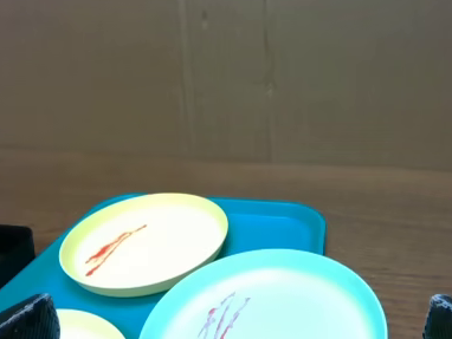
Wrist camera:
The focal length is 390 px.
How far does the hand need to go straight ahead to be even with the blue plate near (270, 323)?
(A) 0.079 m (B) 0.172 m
B
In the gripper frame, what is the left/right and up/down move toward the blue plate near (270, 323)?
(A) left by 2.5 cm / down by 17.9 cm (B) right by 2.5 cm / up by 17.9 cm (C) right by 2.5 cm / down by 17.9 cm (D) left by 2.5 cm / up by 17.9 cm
C
